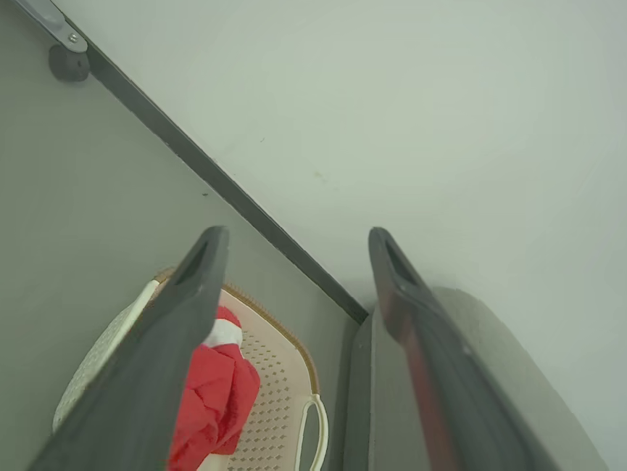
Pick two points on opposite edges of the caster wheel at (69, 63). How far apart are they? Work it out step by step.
Physical size ≈ 6.5 cm
Opposite edges: (48, 63), (88, 63)
Apparent size = 88 − 48 = 40 px
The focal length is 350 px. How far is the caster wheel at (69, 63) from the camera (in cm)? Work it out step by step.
Depth = focal length × physical size ÷ apparent size = 350 × 6.5 ÷ 40 = 56.9 cm
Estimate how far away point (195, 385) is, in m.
0.373
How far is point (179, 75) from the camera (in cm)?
60.7
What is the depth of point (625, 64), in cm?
46.4
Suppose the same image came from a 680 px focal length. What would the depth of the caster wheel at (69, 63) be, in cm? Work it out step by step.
Depth = focal length × physical size ÷ apparent size = 680 × 6.5 ÷ 40 = 110.5 cm
